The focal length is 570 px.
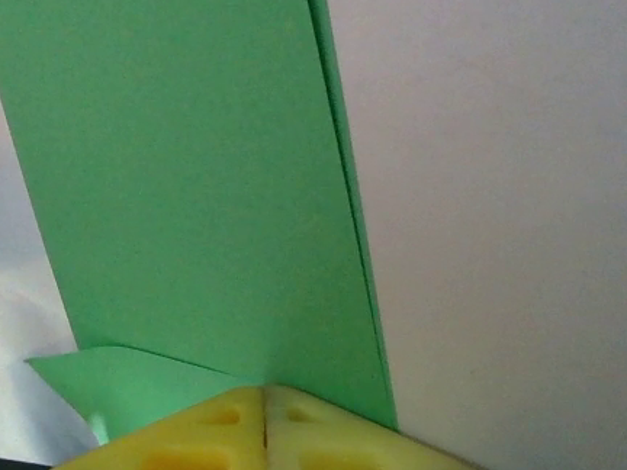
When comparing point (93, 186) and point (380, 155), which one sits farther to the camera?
point (93, 186)

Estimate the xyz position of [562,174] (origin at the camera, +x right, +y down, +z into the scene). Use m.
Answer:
(0.022, -0.005, 0.053)

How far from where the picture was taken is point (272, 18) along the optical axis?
6.9cm

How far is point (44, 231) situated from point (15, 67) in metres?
0.04

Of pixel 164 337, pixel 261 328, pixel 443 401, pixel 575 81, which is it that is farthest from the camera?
pixel 164 337

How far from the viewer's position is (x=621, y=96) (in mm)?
48

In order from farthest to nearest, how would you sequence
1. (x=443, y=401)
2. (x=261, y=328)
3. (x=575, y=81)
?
1. (x=261, y=328)
2. (x=443, y=401)
3. (x=575, y=81)

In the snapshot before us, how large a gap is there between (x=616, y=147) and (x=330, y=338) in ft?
0.15

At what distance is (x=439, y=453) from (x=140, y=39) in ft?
0.25

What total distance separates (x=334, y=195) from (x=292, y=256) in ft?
0.04

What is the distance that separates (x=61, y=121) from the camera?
4.68 inches

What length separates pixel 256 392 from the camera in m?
0.09

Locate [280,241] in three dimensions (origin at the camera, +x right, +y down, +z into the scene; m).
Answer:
(-0.005, 0.001, 0.081)

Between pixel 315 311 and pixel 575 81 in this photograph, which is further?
pixel 315 311

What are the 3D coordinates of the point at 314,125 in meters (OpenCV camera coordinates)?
(0.000, -0.013, 0.070)

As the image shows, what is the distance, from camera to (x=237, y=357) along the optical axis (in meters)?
0.10

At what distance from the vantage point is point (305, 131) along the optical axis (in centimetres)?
7.2

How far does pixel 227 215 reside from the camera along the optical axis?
8.9cm

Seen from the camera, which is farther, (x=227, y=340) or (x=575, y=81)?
(x=227, y=340)

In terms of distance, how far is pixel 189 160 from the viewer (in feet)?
0.30

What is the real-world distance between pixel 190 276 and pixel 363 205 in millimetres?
45

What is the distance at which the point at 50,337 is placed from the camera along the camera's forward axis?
0.17m

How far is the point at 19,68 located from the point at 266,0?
85 millimetres
